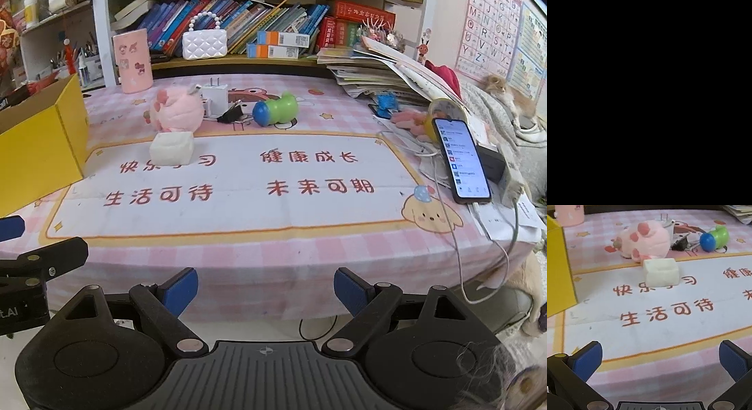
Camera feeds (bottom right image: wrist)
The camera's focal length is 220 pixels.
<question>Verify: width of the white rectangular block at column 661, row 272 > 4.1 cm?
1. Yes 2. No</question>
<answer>1.</answer>
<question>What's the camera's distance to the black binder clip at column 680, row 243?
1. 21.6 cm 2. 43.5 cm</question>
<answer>2.</answer>
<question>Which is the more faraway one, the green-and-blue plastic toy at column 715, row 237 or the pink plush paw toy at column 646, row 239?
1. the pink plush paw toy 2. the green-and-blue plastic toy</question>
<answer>2.</answer>
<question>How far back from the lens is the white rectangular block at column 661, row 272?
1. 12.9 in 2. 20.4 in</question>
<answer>1.</answer>
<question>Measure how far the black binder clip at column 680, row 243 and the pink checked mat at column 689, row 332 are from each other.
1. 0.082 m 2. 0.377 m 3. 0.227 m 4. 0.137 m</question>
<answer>3.</answer>
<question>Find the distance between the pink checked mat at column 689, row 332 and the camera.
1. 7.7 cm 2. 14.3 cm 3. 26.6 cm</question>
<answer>3.</answer>
